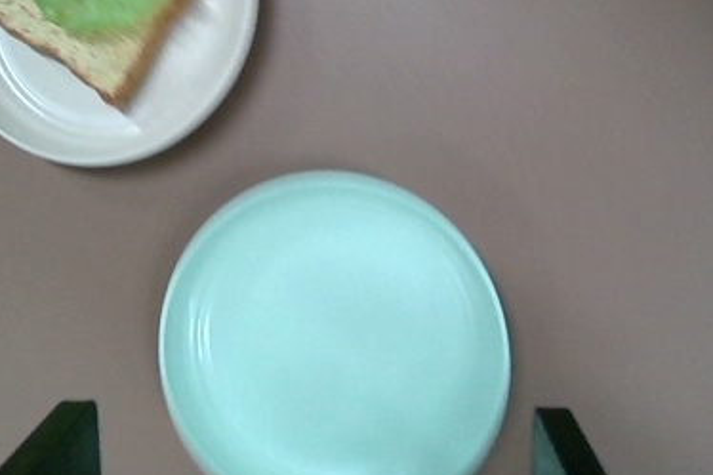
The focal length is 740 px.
**Question:** In this image, is the brown bread slice less than 80cm from the tips of the fingers?
**Answer:** yes

**Question:** Can you tell me the distance from the gripper's fingers to the mint-green plate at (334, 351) (cm)?
**Answer:** 27.2

